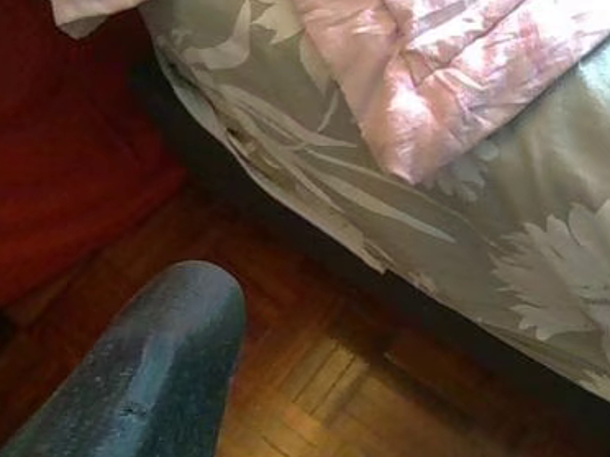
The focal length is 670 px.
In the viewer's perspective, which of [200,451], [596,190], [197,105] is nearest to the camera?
[200,451]

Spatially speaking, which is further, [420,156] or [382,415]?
[382,415]

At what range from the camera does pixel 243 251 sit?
0.821 metres

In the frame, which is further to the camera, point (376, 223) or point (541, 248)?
point (376, 223)

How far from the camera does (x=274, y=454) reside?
693 millimetres

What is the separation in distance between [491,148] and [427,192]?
0.074 m

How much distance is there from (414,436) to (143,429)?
0.643m

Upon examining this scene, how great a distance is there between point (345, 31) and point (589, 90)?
0.448 ft

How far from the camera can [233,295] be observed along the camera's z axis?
99mm

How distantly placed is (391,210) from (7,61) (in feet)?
1.357

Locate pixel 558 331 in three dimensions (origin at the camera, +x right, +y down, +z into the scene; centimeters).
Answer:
(17.6, 7.2, 43.8)

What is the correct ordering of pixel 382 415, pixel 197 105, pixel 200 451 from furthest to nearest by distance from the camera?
1. pixel 382 415
2. pixel 197 105
3. pixel 200 451

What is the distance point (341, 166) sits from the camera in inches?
17.77

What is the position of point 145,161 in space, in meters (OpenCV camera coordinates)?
(-0.193, -0.081, 0.843)

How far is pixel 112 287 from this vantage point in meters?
0.854

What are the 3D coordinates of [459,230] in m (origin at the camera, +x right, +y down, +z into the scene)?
(0.102, 0.001, 0.426)

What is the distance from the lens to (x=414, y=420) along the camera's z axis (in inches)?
26.37

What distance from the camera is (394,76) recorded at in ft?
1.167

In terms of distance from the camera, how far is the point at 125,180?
84.1 cm

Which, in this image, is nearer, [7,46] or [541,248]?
[541,248]

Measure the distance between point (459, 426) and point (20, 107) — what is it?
21.59 inches

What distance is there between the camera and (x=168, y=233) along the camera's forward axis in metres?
0.865

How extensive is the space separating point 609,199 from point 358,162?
16.7cm
